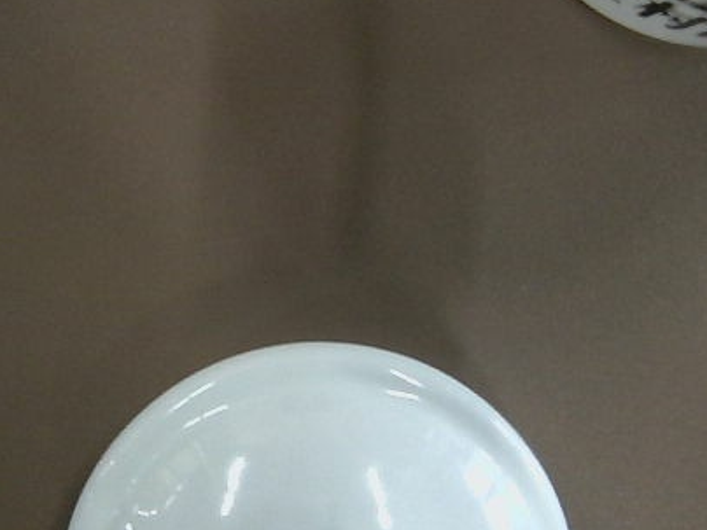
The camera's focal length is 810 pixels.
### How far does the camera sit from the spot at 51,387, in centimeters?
17.4 centimeters

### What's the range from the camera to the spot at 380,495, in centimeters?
16.4 centimeters

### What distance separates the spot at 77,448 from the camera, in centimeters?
17.6 centimeters

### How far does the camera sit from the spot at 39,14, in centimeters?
16.7 centimeters

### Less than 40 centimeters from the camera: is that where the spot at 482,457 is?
yes

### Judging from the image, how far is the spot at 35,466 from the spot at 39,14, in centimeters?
9.8 centimeters

